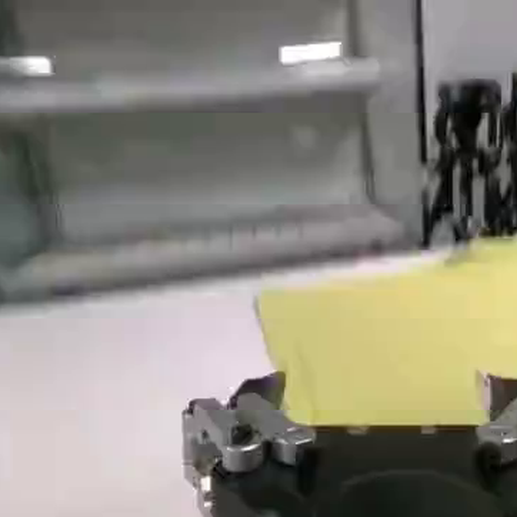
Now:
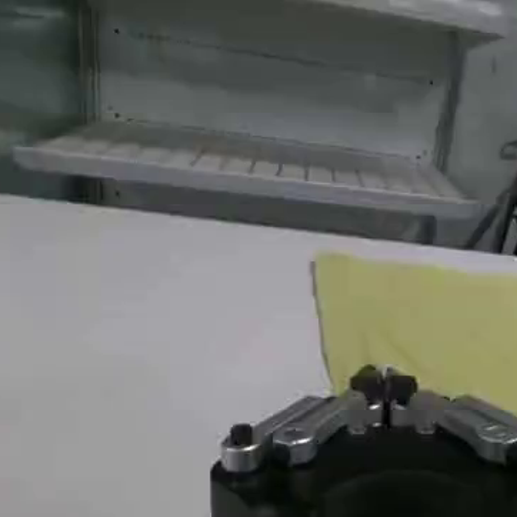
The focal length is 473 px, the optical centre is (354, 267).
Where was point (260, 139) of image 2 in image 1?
[210, 215]
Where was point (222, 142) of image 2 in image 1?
[176, 226]
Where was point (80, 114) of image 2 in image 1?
[47, 236]
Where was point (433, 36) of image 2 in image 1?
[334, 93]
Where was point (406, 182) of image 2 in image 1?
[341, 219]
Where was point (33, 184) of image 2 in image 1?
[20, 304]
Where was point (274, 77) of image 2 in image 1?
[209, 160]
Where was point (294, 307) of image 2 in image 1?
[243, 327]
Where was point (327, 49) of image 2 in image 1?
[248, 126]
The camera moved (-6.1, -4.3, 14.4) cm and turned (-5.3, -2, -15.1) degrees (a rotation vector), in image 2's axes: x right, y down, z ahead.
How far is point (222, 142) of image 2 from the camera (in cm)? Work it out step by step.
Match in image 1: (176, 226)
Lens distortion: small
With the camera's turn undone = (176, 226) rotated by (5.3, 2, 15.1) degrees = (214, 139)
Shift in x = 214 − 222 = -8 px, too small to triangulate
Depth ≈ 114.3 cm
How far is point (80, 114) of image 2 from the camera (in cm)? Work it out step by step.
Match in image 1: (47, 236)
Lens distortion: small
With the camera's turn undone = (47, 236) rotated by (5.3, 2, 15.1) degrees = (89, 116)
Shift in x = 89 − 80 = 9 px, too small to triangulate
Depth ≈ 114.2 cm
